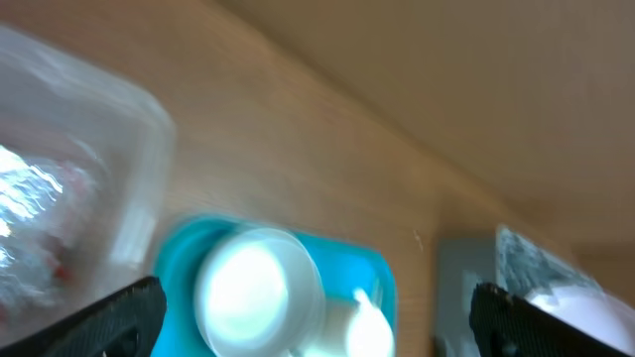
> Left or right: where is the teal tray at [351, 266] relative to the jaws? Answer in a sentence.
To grasp the teal tray at [351, 266], the jaws have to slide right.
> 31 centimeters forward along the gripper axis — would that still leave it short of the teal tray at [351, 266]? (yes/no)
no
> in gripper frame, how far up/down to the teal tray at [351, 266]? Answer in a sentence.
The TCP, moving up or down in the gripper frame to center on the teal tray at [351, 266], needs to go 20.7 centimeters down.
